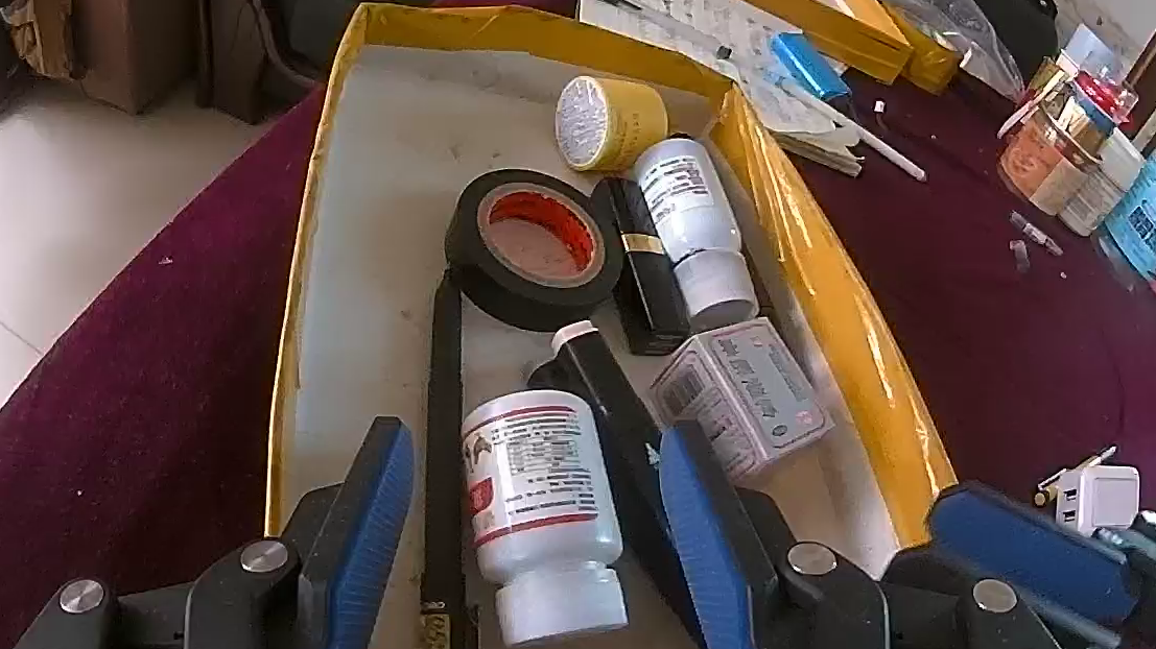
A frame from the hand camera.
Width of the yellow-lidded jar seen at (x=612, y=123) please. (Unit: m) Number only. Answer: 0.050
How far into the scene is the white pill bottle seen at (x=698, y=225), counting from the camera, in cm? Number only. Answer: 23.1
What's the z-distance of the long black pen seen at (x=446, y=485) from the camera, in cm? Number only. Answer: 16.0
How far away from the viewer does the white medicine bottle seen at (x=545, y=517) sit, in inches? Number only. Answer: 5.4
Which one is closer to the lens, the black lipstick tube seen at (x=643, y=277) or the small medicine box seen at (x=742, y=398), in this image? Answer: small medicine box
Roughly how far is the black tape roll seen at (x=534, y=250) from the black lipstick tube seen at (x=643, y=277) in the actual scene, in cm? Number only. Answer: 4.0
